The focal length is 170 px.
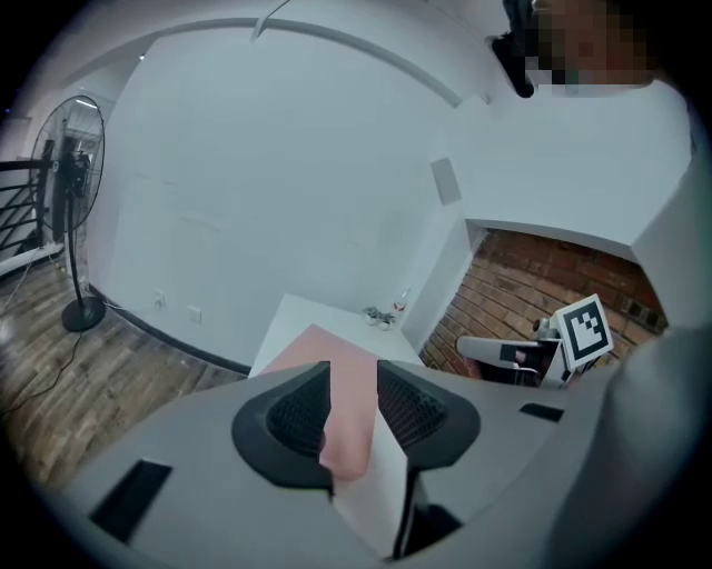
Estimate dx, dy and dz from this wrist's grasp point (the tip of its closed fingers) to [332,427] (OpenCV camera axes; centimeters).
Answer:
(-4.5, 19.1, 12.1)

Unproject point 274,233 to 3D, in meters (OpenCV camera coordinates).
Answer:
(-0.365, -0.223, 0.711)

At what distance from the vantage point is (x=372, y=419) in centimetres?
27.0

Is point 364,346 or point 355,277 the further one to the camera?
point 355,277

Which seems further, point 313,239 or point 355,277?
point 355,277

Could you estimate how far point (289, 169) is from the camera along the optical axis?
2.069ft

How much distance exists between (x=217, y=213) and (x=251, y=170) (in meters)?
0.255

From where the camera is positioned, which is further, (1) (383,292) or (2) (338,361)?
(1) (383,292)

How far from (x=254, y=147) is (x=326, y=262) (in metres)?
0.640

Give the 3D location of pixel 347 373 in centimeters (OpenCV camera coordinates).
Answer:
(-1.6, 21.3, 36.3)

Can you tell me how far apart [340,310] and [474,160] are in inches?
44.71

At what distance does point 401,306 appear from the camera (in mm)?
768

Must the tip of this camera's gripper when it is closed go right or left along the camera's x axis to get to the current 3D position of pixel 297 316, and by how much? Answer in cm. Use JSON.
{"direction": "left", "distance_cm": 21.7}

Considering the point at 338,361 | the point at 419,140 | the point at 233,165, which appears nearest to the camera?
the point at 338,361

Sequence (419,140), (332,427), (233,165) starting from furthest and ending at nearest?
(419,140) > (233,165) > (332,427)

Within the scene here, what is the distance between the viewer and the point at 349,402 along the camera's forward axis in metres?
0.290

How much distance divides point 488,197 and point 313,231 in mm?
822

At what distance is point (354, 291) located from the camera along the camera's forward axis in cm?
87.8

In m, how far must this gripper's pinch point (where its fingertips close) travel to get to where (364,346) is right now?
0.513

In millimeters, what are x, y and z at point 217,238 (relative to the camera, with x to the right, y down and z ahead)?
(-650, -211, 658)

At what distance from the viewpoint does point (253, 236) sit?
69.4cm

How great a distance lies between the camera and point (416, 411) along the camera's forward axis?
0.073 m

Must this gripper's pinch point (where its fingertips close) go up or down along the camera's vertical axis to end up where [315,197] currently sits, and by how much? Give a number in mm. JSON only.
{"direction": "up", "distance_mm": 435}

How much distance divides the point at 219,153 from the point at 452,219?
114.1cm

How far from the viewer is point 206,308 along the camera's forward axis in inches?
29.57

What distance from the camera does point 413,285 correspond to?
843mm

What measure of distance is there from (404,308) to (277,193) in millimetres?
779
